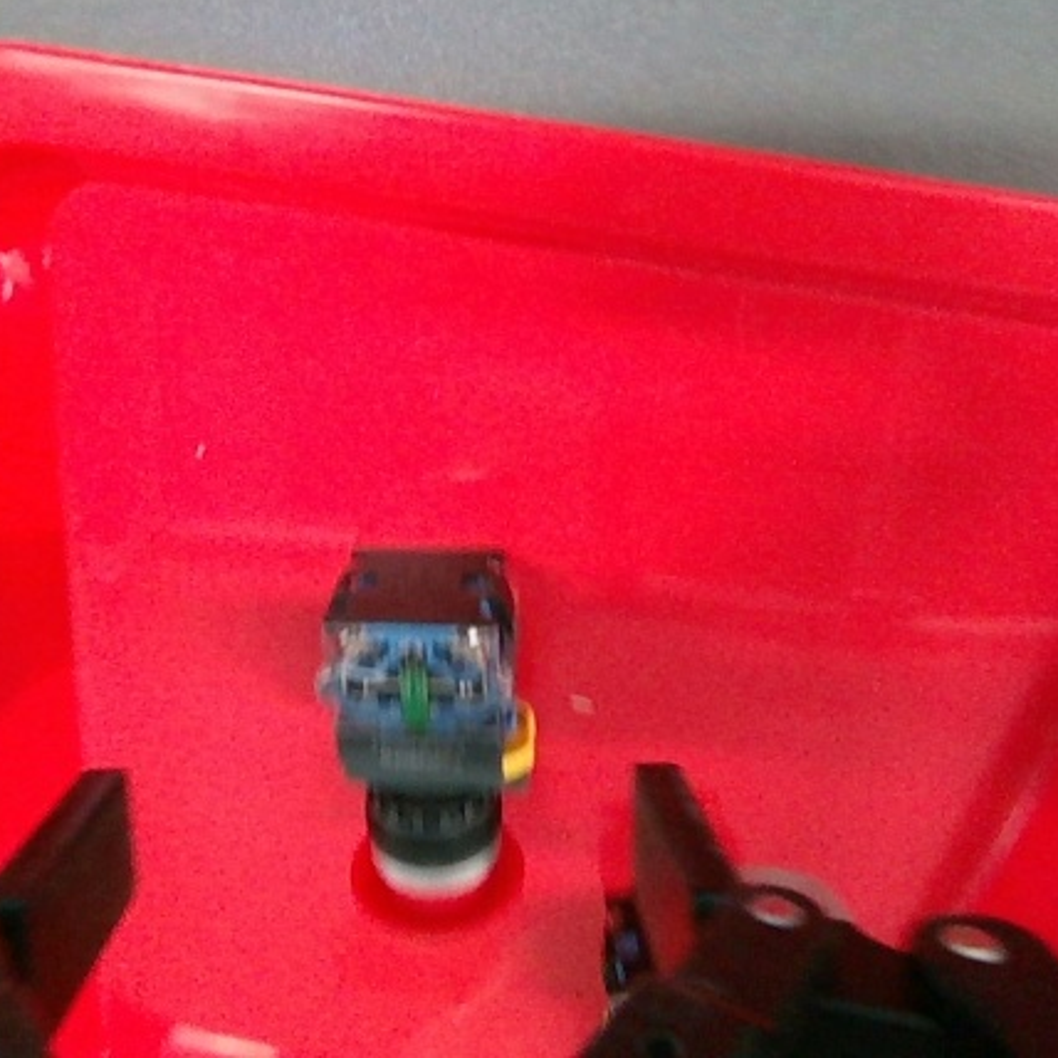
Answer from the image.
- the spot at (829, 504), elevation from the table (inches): 0.0
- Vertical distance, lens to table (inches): 6.6
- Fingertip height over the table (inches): 2.0
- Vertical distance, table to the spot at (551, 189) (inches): 0.9
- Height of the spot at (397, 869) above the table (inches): 1.2
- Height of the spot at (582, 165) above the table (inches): 1.0
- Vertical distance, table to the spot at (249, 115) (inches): 0.9
